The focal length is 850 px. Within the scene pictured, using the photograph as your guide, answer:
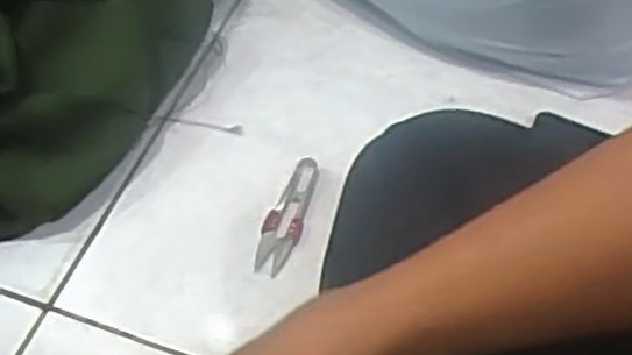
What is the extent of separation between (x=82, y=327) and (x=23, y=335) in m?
0.04

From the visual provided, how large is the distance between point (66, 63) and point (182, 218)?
14.2 cm

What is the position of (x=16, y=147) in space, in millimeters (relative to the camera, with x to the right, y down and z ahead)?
(-211, -21, 596)

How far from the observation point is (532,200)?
34.5cm

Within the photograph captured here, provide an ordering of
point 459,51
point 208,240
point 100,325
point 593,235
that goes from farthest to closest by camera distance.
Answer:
point 459,51
point 208,240
point 100,325
point 593,235

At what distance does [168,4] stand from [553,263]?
448 mm

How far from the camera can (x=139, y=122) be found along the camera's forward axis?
0.64 meters

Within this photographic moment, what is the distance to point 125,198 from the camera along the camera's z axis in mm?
615

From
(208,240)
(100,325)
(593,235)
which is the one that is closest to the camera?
(593,235)

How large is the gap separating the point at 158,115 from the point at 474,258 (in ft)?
1.28

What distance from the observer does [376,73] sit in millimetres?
719

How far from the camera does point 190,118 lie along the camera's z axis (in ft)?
2.21

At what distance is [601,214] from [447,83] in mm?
407

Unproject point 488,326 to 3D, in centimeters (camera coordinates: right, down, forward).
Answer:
(6.8, 5.9, 34.0)

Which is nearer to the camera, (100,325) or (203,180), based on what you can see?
(100,325)

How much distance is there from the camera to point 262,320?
1.846 ft

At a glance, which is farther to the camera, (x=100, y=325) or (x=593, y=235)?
(x=100, y=325)

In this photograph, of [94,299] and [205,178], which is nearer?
[94,299]

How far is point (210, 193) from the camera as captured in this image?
2.063 ft

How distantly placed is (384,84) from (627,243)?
0.41 meters

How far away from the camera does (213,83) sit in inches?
27.55

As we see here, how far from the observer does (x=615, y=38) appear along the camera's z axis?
68.7cm

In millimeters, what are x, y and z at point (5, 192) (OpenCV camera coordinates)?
(-216, 11, 586)
